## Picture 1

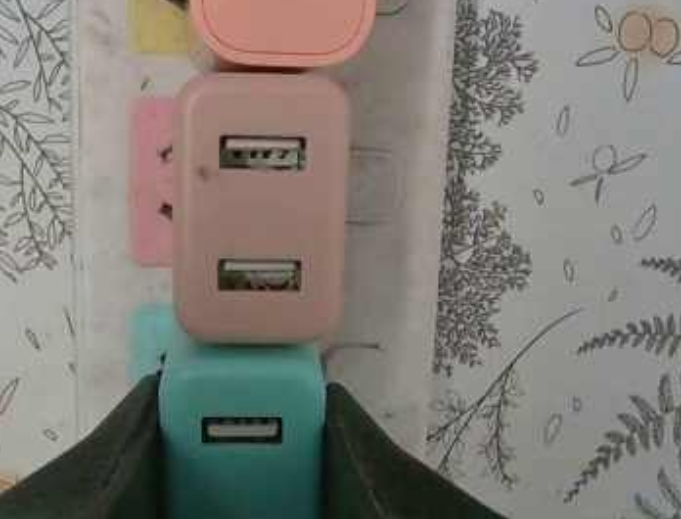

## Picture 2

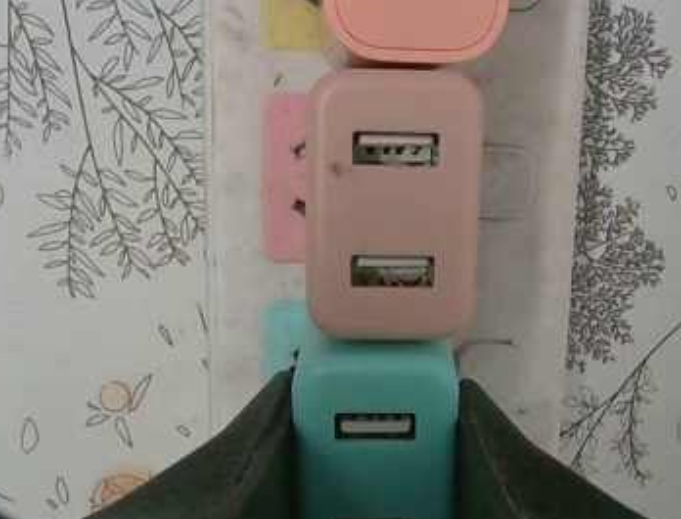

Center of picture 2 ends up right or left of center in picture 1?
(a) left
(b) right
a

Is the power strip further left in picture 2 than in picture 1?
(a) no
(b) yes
a

